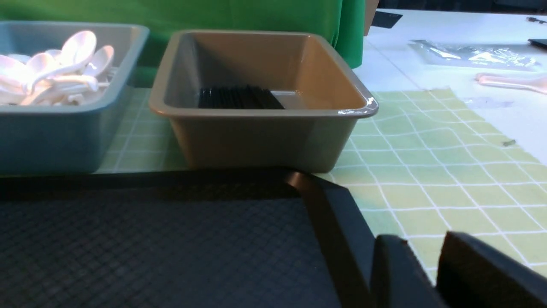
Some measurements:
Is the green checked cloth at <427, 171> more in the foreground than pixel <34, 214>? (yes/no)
No.
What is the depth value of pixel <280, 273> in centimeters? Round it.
30 centimeters.
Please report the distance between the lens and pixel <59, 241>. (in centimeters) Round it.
32 centimeters.
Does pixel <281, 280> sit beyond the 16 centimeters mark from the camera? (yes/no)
Yes.
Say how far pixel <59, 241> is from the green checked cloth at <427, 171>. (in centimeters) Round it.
37 centimeters.
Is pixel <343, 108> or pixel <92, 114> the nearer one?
Pixel <92, 114>.
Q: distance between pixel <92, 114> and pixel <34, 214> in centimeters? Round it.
10 centimeters.
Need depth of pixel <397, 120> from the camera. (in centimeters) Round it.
55 centimeters.
